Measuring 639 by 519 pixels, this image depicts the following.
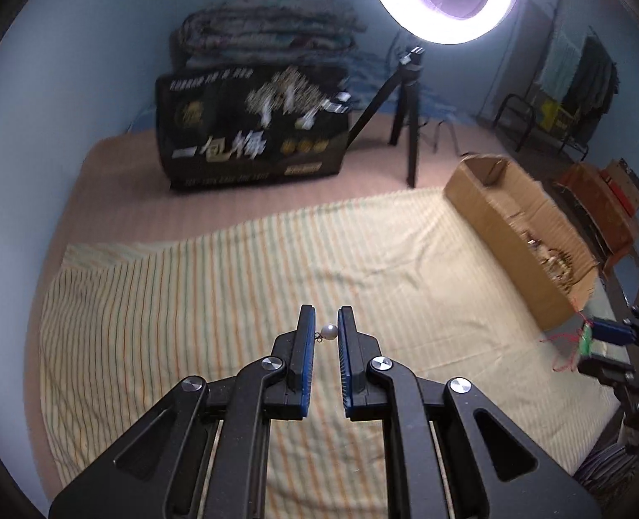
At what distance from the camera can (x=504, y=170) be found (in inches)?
13.99

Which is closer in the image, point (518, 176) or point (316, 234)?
point (316, 234)

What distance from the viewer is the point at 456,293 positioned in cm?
24.9

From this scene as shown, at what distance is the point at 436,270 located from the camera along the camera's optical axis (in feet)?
0.867

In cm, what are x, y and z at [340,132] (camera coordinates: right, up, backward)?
(2.6, 15.7, -29.2)

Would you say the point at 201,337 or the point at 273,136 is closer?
the point at 201,337

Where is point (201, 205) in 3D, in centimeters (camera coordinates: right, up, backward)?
(-14.3, 6.4, -28.3)

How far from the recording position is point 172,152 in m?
0.245

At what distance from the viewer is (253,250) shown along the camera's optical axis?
0.831 feet

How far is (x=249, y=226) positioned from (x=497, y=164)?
40.6cm

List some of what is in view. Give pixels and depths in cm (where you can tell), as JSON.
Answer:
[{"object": "striped cloth", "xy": [223, 286], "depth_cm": 22.8}, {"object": "small white pearl earring", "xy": [329, 332]}, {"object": "pendant", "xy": [586, 343]}]

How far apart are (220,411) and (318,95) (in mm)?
314

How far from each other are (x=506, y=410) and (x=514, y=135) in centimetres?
230.5

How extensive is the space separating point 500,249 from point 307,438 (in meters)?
0.299

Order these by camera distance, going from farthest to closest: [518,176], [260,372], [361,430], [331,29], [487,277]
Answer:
1. [331,29]
2. [518,176]
3. [487,277]
4. [361,430]
5. [260,372]

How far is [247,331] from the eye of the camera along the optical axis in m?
0.207

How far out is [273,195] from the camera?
307 mm

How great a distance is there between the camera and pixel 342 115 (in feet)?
0.927
